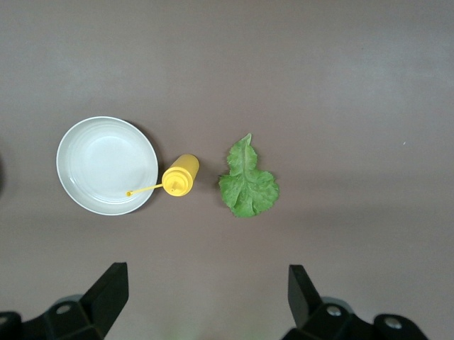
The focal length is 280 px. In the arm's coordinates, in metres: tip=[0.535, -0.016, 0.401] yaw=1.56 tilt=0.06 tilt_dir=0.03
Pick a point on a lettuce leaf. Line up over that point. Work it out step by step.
Lettuce leaf: at (250, 189)
Where the gripper would land: (221, 165)
Offset right in the image: about 0.058 m
Offset up in the image: about -0.046 m
Image right, in the arm's axes = (cos(yaw), sin(yaw)) = (cos(1.56), sin(1.56)) = (0.011, 1.000)
Image up, in the arm's axes = (-sin(yaw), cos(yaw)) = (-1.000, 0.011)
Move = offset right * image right + offset up * image up = 0.058 * (0.011, 1.000) + (-0.046) * (-1.000, 0.011) = (0.047, 0.057) m
New position = tip + move = (0.535, -0.016) + (0.047, 0.057) = (0.582, 0.041) m
Distance to move = sqrt(0.047^2 + 0.057^2) = 0.074 m
Lined up already (within 0.02 m)? 0.074 >= 0.02, so no
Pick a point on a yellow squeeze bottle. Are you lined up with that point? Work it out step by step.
Yellow squeeze bottle: at (179, 177)
Where the gripper would land: (221, 165)
Offset right in the image: about -0.061 m
Offset up in the image: about 0.006 m, after correcting for the viewing angle (in raw pixels, the point is below the landing spot)
Image right, in the arm's axes = (cos(yaw), sin(yaw)) = (cos(1.56), sin(1.56)) = (0.011, 1.000)
Image up, in the arm's axes = (-sin(yaw), cos(yaw)) = (-1.000, 0.011)
Move = offset right * image right + offset up * image up = -0.061 * (0.011, 1.000) + 0.006 * (-1.000, 0.011) = (-0.007, -0.061) m
New position = tip + move = (0.535, -0.016) + (-0.007, -0.061) = (0.528, -0.077) m
Distance to move = sqrt((-0.007)^2 + (-0.061)^2) = 0.061 m
Lined up (within 0.02 m)? 0.061 >= 0.02, so no
